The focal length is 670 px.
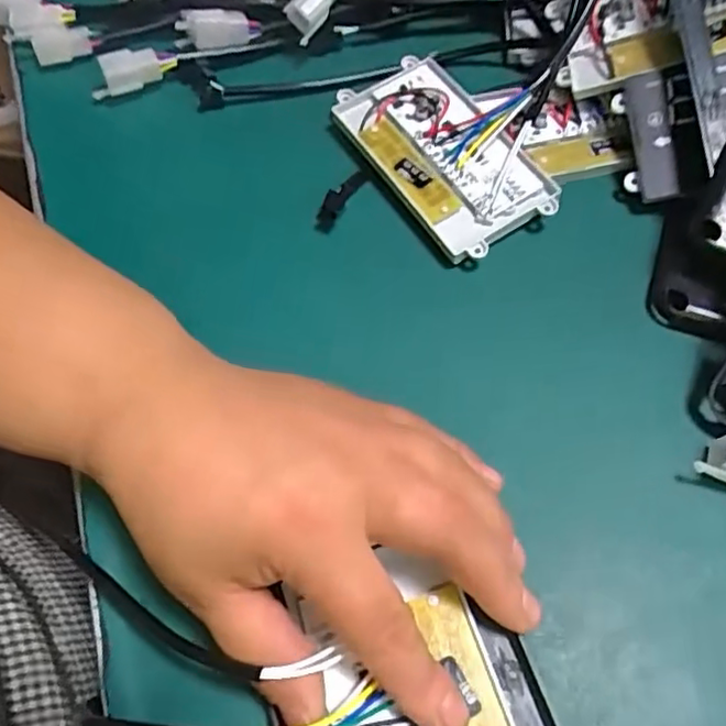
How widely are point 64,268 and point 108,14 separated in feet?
0.658

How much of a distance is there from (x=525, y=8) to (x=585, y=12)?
4.8cm

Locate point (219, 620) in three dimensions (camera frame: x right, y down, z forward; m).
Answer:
(-0.046, 0.083, 0.217)

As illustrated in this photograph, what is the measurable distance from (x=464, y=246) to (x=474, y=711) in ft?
0.614

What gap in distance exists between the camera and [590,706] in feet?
0.755

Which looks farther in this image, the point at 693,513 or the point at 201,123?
the point at 201,123

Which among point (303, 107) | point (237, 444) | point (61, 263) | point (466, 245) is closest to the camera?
point (237, 444)

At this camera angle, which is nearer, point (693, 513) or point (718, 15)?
point (693, 513)

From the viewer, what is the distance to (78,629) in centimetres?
29.2

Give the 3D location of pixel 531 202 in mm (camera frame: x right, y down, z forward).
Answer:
(78, -73, 309)

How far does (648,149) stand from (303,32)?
188 mm

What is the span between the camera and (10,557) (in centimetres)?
29.0

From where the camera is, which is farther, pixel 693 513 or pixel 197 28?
pixel 197 28

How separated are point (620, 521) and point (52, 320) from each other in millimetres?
225

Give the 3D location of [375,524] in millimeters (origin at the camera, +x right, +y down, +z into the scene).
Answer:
(4, 51, 214)

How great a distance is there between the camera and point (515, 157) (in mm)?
319

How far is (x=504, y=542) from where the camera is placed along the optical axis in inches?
9.20

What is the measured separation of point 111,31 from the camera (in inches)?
14.81

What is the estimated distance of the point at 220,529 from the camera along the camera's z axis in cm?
20.2

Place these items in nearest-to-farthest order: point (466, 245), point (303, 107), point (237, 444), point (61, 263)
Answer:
point (237, 444) → point (61, 263) → point (466, 245) → point (303, 107)

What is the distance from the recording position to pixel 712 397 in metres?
0.271

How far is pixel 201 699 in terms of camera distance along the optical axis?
0.234 meters

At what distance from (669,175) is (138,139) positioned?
271mm
